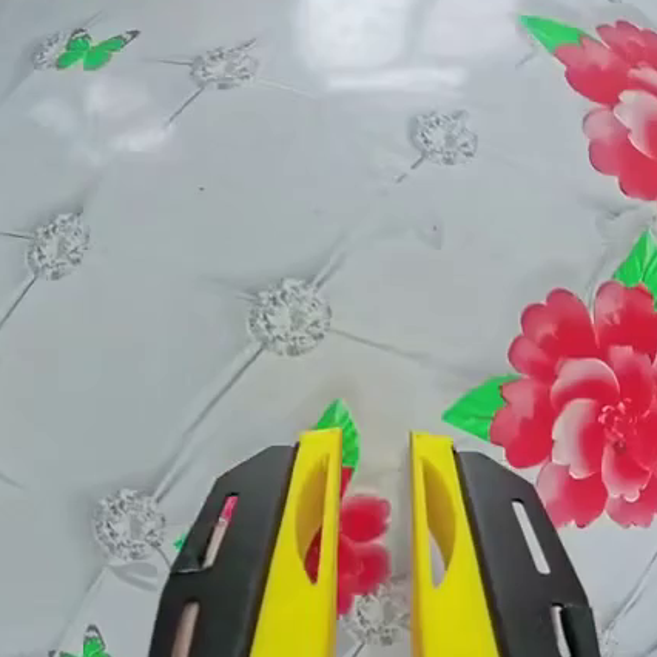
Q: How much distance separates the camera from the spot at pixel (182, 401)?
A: roughly 6.7 inches
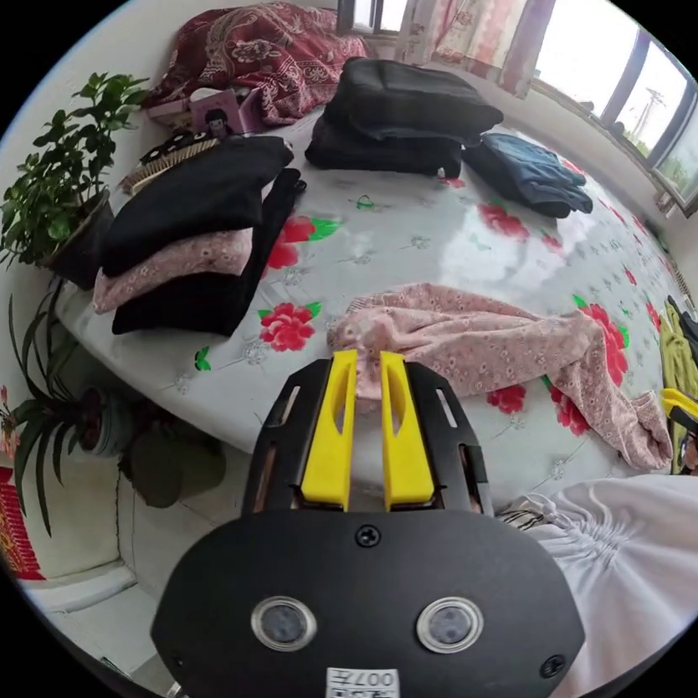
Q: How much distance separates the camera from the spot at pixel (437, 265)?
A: roughly 13.4 inches
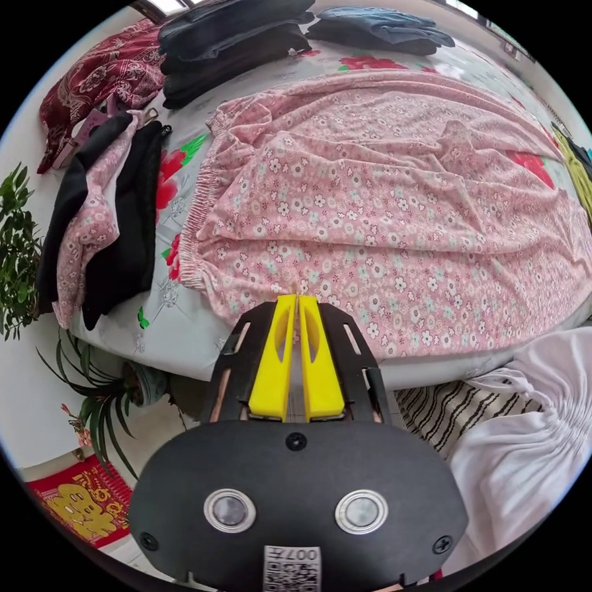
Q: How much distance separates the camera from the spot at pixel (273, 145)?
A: roughly 6.1 inches
